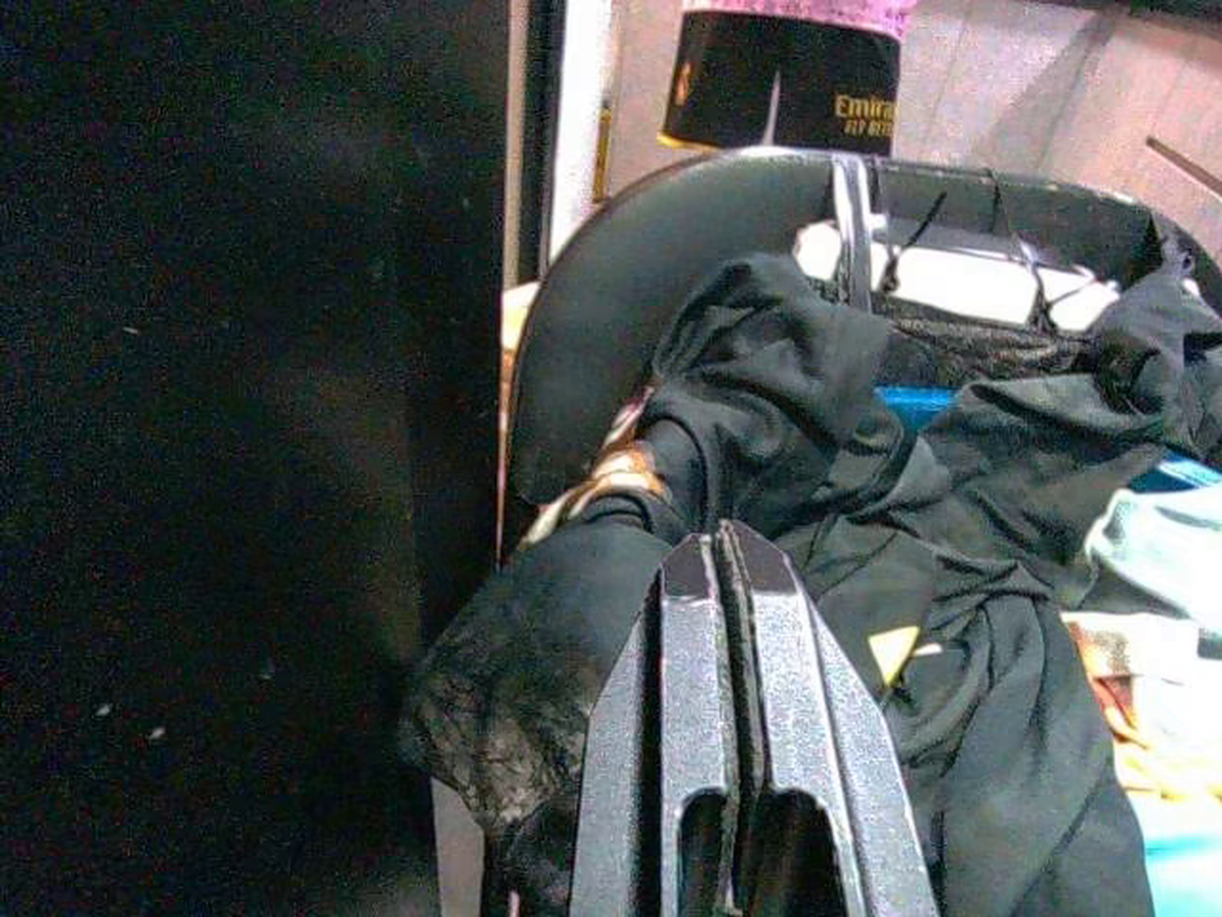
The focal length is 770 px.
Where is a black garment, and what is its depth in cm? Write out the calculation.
Location: (837, 75)
Endpoints: (674, 76), (897, 92)
Apparent size = sqrt((897 - 674)^2 + (92 - 76)^2) = 224 px
True size: about 29.2 cm
Depth = focal length * true size / apparent size = 770 * 29.2 / 224 = 100.4 cm
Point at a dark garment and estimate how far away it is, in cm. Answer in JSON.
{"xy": [944, 533], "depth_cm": 31.8}
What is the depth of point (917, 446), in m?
0.317
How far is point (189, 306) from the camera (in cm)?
14.7
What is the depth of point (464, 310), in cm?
29.5
